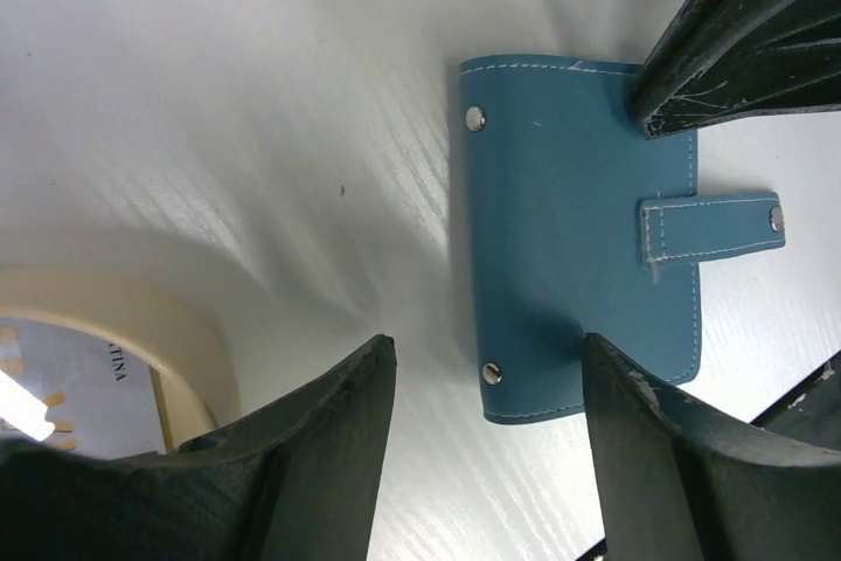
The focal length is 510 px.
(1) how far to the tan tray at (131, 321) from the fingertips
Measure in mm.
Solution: about 87 mm
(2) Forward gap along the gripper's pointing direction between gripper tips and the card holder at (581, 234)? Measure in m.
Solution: about 0.026 m
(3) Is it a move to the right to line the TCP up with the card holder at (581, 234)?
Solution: yes
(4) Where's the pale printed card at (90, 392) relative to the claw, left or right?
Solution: left
